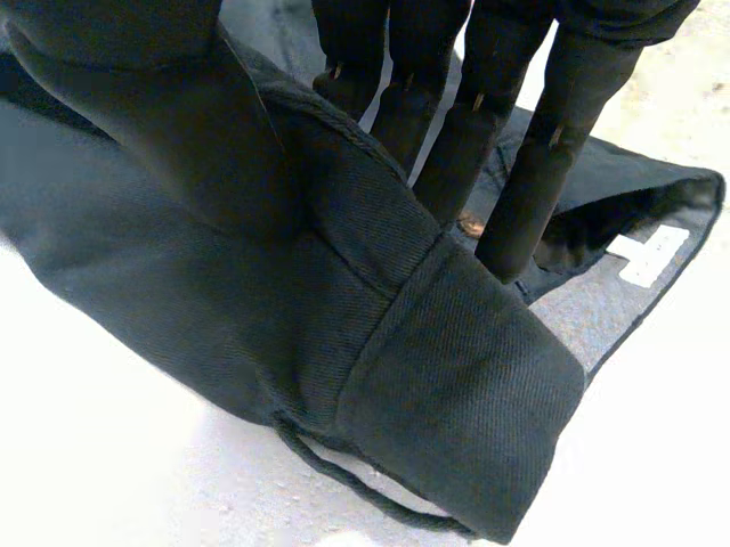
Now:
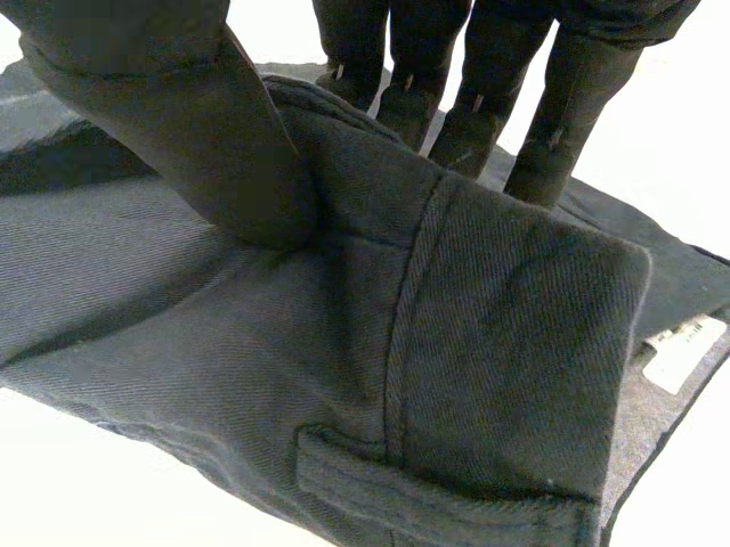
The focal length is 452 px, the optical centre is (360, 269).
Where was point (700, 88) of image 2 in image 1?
out of view
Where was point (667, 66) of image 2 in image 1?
out of view
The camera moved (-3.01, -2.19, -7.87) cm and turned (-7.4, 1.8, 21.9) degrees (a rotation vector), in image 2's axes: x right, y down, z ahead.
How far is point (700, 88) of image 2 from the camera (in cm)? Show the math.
In image 1: out of view, so can't triangulate
Depth: about 54.1 cm
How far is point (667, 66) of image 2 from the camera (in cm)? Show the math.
In image 1: out of view, so can't triangulate
Depth: about 55.4 cm
